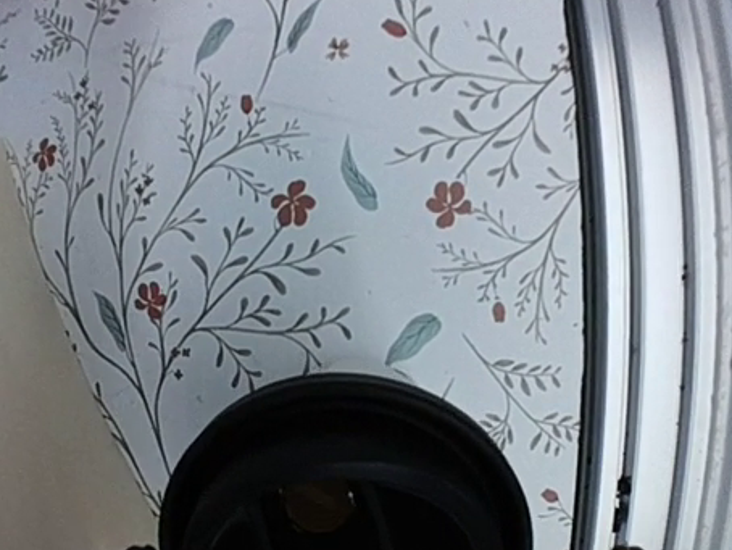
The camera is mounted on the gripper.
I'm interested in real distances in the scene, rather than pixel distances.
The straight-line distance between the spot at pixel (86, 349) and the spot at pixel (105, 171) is seventy-nine millimetres.
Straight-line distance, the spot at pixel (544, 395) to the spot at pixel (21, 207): two hundred fifty-two millimetres.
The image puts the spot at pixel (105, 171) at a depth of two hundred twenty-three millimetres.
